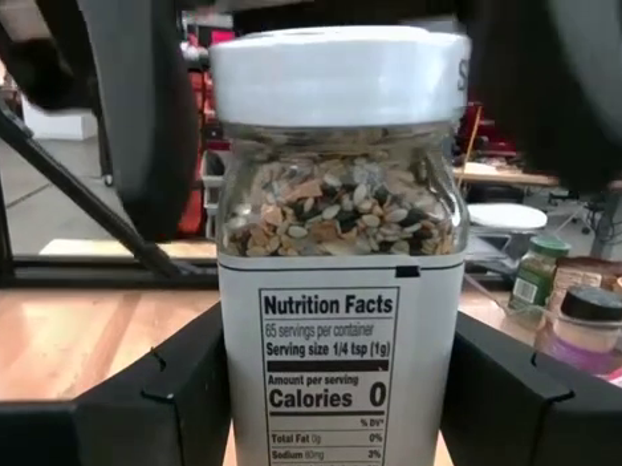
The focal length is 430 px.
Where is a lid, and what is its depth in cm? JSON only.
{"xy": [330, 75], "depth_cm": 5.8}
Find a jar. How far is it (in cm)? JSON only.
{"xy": [340, 98], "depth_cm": 5.9}
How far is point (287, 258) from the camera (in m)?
0.068
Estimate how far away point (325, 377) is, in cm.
7.5
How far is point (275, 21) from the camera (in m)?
0.118
